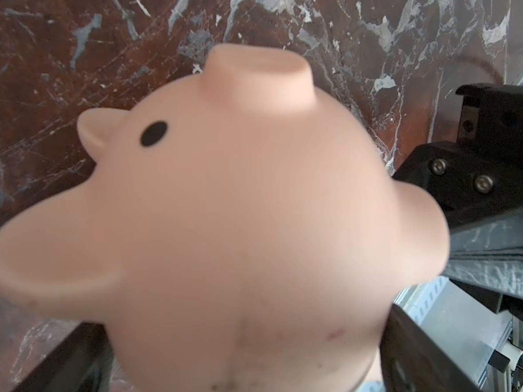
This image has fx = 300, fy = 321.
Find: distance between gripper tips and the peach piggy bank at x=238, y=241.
48mm
